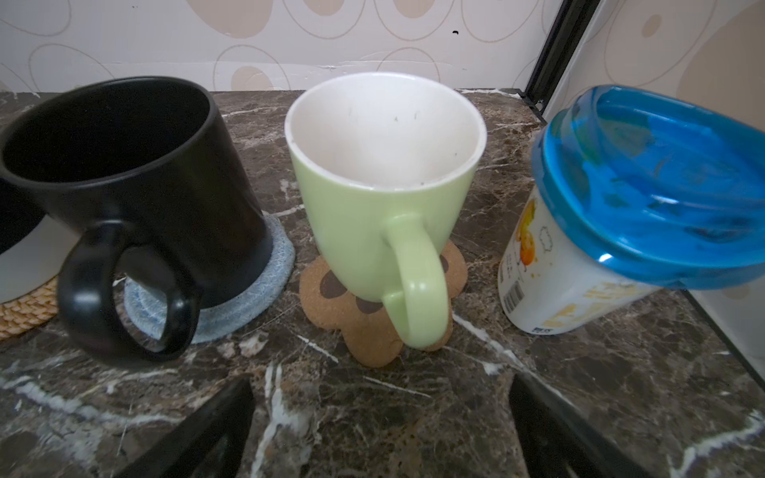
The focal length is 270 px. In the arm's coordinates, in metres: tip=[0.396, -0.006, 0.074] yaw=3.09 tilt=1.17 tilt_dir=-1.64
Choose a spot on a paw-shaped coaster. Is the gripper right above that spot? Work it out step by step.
Paw-shaped coaster: pixel (333, 307)
Where the gripper would land: (376, 420)
Error right in the picture ≈ -0.028 m
Error up in the picture ≈ 0.057 m
Picture right, in the arm's axes = (cos(yaw), sin(yaw)) = (cos(3.09), sin(3.09)) = (-0.999, 0.052)
Picture up, in the arm's axes = (-sin(yaw), cos(yaw)) = (-0.052, -0.999)
Move = error right · picture right + error up · picture up = -0.028 · (-0.999, 0.052) + 0.057 · (-0.052, -0.999) = (0.025, -0.058) m
Target = tip + move = (0.396, -0.006) + (0.025, -0.058) = (0.421, -0.064) m
Length of the move = √(0.025² + (-0.058)²) = 0.063 m
Lined up (within 0.02 m)? 0.063 ≥ 0.02, so no
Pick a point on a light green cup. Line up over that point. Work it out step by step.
Light green cup: pixel (386, 135)
Where the gripper would land: (376, 420)
Error right in the picture ≈ 0.003 m
Error up in the picture ≈ 0.114 m
Picture right, in the arm's axes = (cos(yaw), sin(yaw)) = (cos(3.09), sin(3.09)) = (-0.999, 0.052)
Picture up, in the arm's axes = (-sin(yaw), cos(yaw)) = (-0.052, -0.999)
Move = error right · picture right + error up · picture up = 0.003 · (-0.999, 0.052) + 0.114 · (-0.052, -0.999) = (-0.009, -0.114) m
Target = tip + move = (0.396, -0.006) + (-0.009, -0.114) = (0.387, -0.120) m
Length of the move = √((-0.009)² + (-0.114)²) = 0.114 m
Already lined up (within 0.02 m)? 0.114 ≥ 0.02, so no
